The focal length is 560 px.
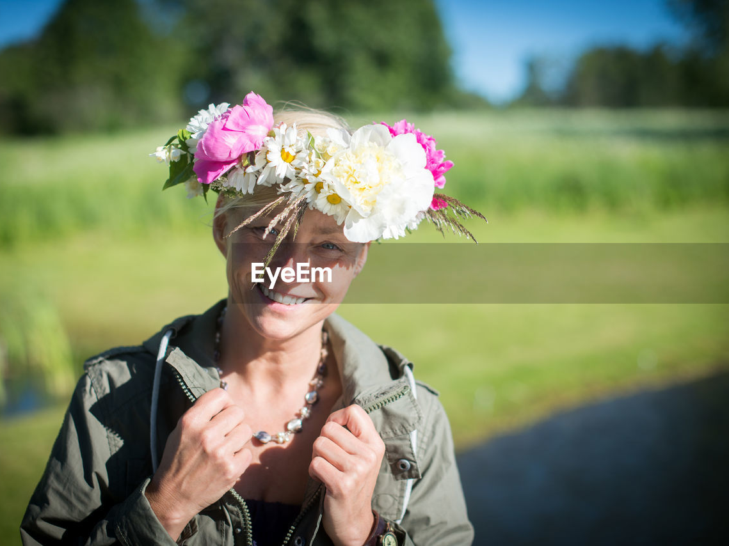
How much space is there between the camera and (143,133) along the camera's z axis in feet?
67.3

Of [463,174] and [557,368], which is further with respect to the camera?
[463,174]

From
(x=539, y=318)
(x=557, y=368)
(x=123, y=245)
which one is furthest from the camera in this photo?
(x=123, y=245)

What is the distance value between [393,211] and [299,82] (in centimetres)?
3111

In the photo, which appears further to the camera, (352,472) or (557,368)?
(557,368)

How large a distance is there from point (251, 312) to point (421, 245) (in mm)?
9894

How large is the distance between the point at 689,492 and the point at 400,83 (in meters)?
31.6

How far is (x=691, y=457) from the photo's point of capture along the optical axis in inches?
175

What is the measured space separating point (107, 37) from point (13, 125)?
271 inches

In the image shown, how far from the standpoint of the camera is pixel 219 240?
175 cm

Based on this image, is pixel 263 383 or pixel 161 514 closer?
pixel 161 514

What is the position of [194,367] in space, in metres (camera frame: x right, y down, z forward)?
(-0.48, 0.27, 1.55)

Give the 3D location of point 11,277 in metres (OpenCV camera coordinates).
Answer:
(-5.49, 0.06, 8.56)

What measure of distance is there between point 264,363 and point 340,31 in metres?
32.4

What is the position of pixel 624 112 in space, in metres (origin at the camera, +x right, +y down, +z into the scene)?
(14.47, -8.93, 31.23)

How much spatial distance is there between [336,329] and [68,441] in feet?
2.74

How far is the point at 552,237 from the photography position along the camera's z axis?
36.7ft

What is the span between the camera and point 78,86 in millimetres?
27328

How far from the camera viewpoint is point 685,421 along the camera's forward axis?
4918mm

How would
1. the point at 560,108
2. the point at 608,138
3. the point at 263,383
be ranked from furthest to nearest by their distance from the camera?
the point at 560,108 → the point at 608,138 → the point at 263,383

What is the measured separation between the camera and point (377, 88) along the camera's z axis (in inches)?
1241

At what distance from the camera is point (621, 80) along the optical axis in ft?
109

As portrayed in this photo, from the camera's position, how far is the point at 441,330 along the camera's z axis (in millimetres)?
6905
